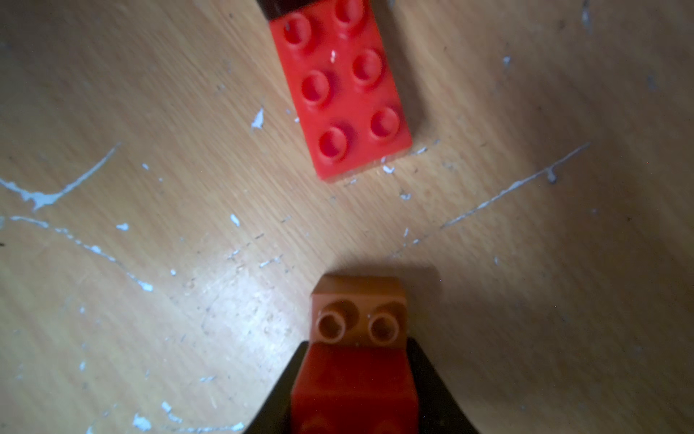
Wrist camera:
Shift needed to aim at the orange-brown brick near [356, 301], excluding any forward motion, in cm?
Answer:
right by 0.2 cm, up by 2.9 cm
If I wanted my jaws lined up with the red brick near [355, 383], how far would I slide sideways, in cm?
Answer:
right by 0.1 cm
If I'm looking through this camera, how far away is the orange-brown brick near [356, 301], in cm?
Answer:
7.9 cm
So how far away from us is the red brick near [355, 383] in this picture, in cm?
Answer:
6.5 cm
